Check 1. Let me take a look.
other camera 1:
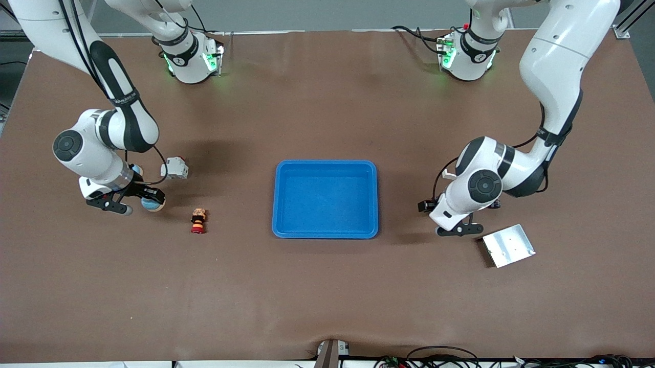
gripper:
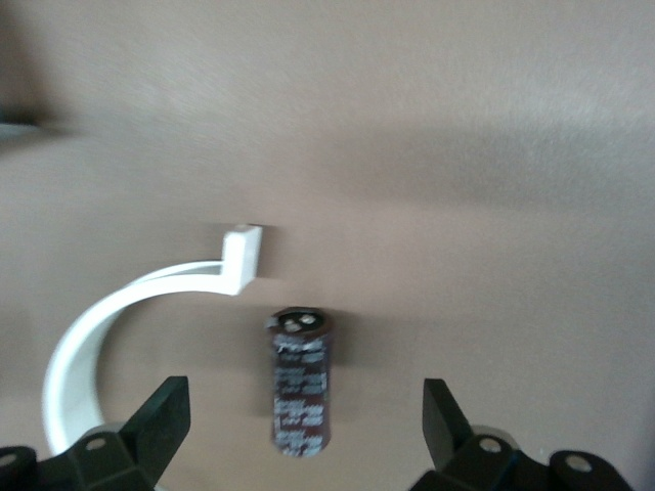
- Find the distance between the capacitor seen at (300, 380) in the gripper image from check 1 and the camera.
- 16.8 centimeters
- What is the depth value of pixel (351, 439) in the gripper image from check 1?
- 20.9 centimeters
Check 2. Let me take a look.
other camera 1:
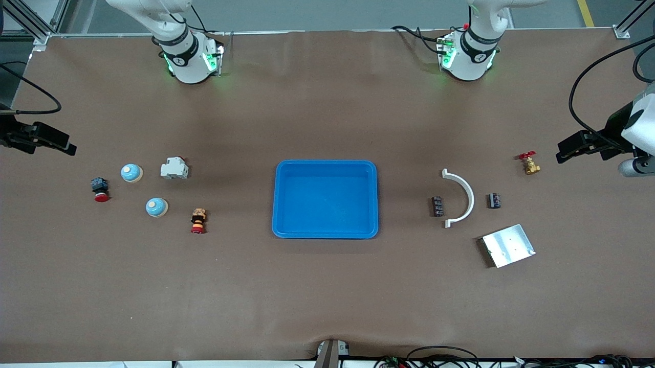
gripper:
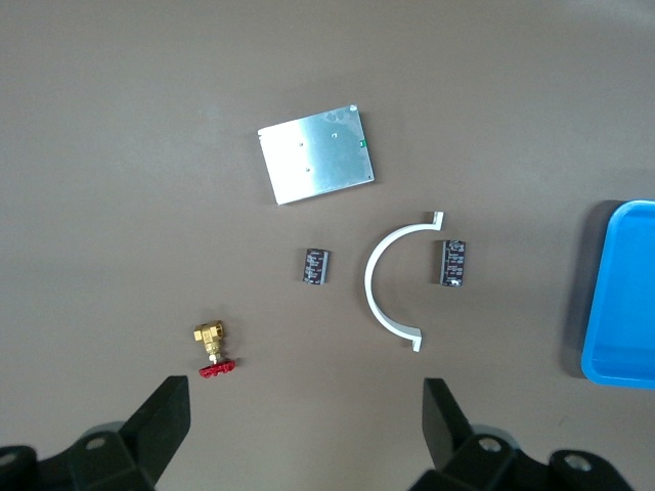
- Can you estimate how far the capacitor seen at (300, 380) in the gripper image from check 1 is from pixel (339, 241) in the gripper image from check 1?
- 6.3 centimeters
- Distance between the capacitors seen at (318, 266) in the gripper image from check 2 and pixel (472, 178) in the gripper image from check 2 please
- 24.6 centimeters
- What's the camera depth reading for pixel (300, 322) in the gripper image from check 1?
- 17.4 centimeters
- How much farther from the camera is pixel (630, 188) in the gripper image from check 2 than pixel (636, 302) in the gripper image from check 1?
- 36.7 centimeters
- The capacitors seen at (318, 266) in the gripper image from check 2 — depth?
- 54.2 centimeters
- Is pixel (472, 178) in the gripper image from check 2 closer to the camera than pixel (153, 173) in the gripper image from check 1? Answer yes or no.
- No
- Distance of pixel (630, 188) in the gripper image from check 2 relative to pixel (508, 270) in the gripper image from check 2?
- 19.9 centimeters
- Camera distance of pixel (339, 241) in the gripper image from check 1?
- 17.9 centimeters
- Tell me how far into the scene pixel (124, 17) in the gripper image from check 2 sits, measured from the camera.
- 52.3 centimeters
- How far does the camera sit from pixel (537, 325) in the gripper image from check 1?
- 18.5 centimeters
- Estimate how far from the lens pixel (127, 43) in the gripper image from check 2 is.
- 52.8 centimeters
